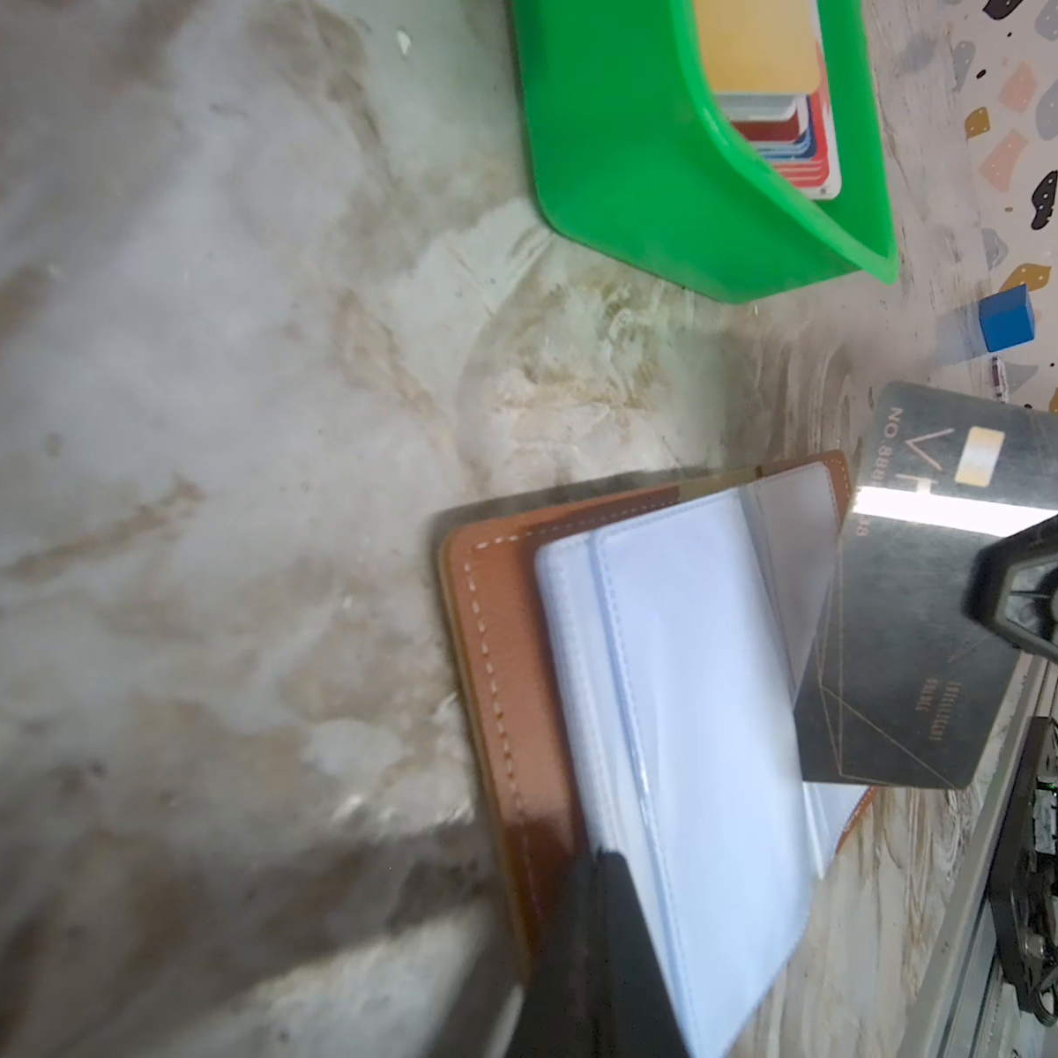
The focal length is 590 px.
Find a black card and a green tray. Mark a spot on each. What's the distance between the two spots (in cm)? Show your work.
Black card: pixel (971, 468), depth ≈ 12.6 cm
Green tray: pixel (653, 185), depth ≈ 10.1 cm
Difference across the image ≈ 8.1 cm
Depth difference = 12.6 - 10.1 = 2.5 cm
Total distance = sqrt(difference across the image^2 + depth difference^2) = sqrt(8.1^2 + 2.5^2) = 8.5 cm
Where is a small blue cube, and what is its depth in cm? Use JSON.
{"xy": [1006, 310], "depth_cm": 44.6}
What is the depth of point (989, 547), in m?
0.129
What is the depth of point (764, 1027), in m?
0.141
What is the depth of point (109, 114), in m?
0.067
